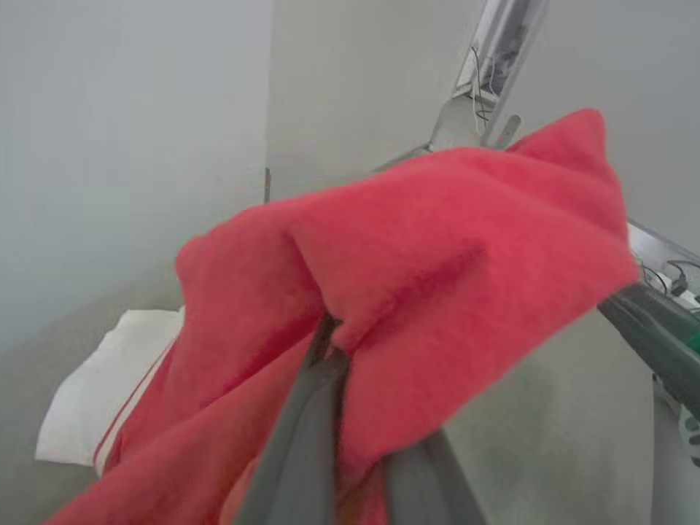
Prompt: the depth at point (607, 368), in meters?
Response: I'd say 0.396 meters.

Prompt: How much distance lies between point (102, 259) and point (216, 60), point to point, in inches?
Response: That's roughly 10.3 inches.

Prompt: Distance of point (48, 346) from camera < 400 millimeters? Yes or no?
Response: yes

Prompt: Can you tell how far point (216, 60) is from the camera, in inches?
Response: It's 15.5 inches away.

